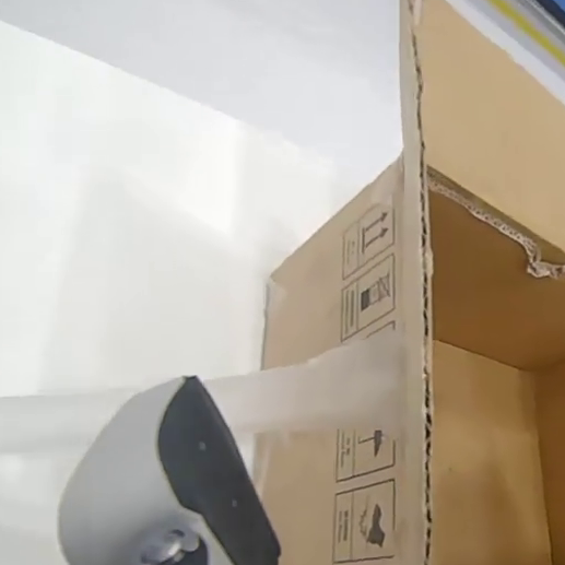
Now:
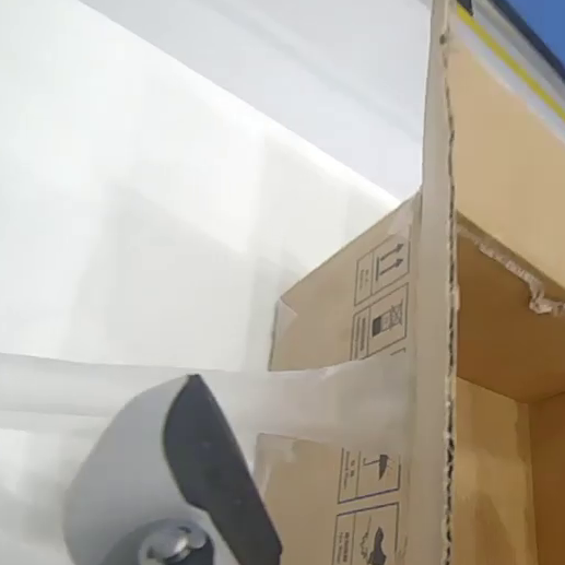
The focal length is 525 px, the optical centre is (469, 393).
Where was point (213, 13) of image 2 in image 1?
out of view
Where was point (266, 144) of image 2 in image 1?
[91, 97]
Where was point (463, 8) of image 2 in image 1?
out of view
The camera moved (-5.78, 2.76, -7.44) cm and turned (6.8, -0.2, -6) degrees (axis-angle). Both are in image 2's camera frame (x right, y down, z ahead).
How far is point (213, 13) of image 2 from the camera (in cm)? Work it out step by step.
Match in image 1: out of view, so can't triangulate
Depth by eye ≈ 115.0 cm
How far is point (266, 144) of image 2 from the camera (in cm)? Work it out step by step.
Match in image 1: (91, 97)
Lens distortion: too large to triangulate
Depth by eye ≈ 42.0 cm
